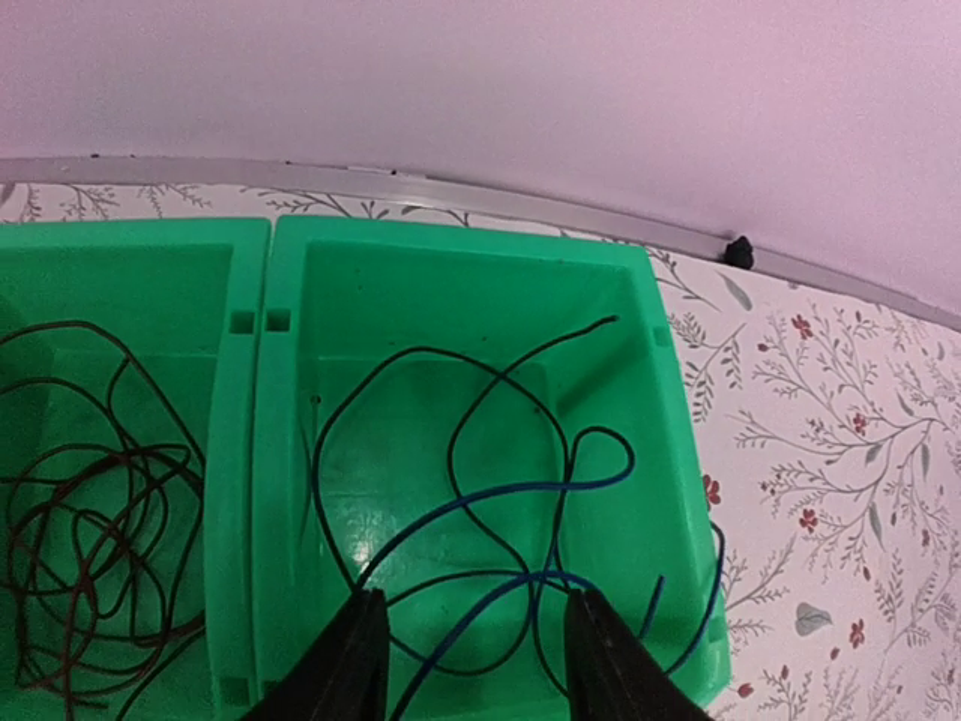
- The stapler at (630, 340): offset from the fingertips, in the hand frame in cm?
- No stapler in view, so I can't say.
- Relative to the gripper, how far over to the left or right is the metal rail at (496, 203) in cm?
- 1.0 centimetres right
